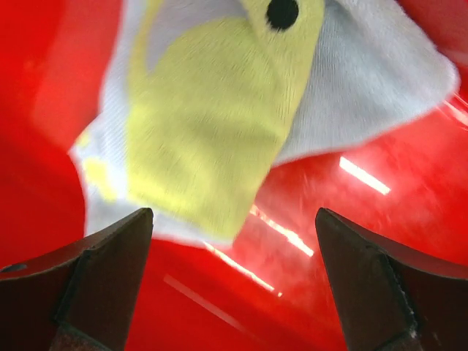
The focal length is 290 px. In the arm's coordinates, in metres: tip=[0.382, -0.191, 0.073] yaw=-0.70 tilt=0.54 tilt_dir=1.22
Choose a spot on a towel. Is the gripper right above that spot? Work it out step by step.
Towel: pixel (216, 96)
Going straight down, the gripper lands at: (246, 187)
Gap right in the image ≈ -0.017 m
Gap up in the image ≈ 0.056 m
Image right, in the arm's axes = (cos(yaw), sin(yaw)) = (cos(-0.70), sin(-0.70)) = (0.765, -0.644)
Image up, in the arm's axes = (-sin(yaw), cos(yaw)) = (0.644, 0.765)
Move = gap right × image right + gap up × image up = -0.017 × (0.765, -0.644) + 0.056 × (0.644, 0.765) = (0.023, 0.054) m
Goal = tip + move = (0.382, -0.191) + (0.023, 0.054) = (0.405, -0.137) m
Length of the move = √(0.023² + 0.054²) = 0.059 m
Lined up (within 0.02 m)? 0.059 ≥ 0.02, so no
